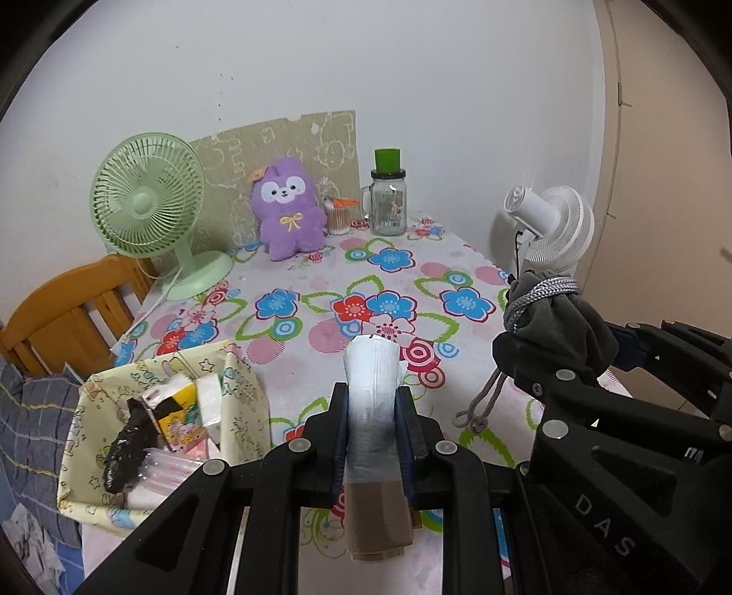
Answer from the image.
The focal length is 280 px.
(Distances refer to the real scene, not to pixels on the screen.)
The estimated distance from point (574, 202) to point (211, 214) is 96 cm.
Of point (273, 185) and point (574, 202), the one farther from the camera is point (574, 202).
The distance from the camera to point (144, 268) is 52 cm.
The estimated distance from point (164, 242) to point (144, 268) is 25 cm.
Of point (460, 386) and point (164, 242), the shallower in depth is point (460, 386).
